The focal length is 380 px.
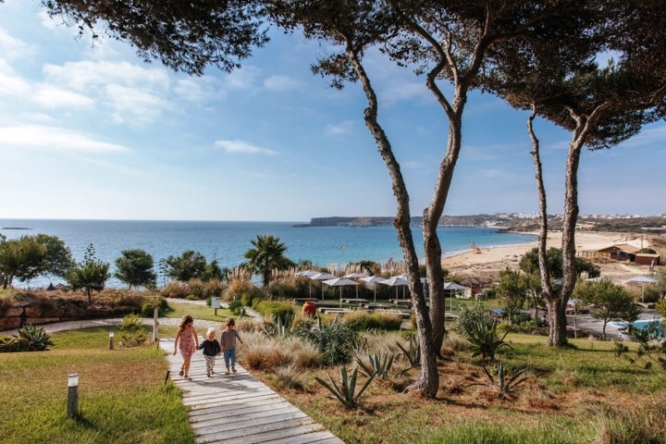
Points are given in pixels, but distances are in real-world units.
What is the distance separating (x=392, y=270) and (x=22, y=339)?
2064 centimetres

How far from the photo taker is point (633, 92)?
8938 mm

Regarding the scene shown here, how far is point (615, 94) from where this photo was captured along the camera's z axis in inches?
355

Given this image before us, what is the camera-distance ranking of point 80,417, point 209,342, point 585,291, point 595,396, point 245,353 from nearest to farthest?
point 80,417
point 595,396
point 209,342
point 245,353
point 585,291

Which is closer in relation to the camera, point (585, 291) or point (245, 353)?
point (245, 353)

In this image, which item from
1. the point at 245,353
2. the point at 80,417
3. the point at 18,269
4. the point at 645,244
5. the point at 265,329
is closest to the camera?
the point at 80,417

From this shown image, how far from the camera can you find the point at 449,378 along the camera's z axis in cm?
676

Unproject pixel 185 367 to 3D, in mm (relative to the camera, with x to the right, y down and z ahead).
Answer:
(-2631, 2598, 6734)

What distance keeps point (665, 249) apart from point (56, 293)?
257 feet

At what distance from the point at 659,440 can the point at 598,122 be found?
1030cm

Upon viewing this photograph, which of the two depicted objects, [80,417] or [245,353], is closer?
[80,417]

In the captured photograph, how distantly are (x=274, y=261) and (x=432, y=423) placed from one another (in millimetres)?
18486

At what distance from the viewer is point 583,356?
867 cm

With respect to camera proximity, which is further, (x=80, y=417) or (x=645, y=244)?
(x=645, y=244)

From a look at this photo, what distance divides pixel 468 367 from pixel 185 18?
8.23 metres

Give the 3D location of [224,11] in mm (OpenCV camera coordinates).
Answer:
(-1920, -3718, 6672)

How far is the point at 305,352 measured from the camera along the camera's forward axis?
7.95m

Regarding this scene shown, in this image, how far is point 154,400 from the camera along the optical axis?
5332 mm

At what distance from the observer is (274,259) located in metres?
22.5

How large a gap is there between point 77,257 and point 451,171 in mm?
87544

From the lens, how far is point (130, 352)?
9.29 m

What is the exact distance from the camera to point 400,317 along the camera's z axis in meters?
15.3

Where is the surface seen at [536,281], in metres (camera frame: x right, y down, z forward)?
(9.80, 2.87, 18.14)
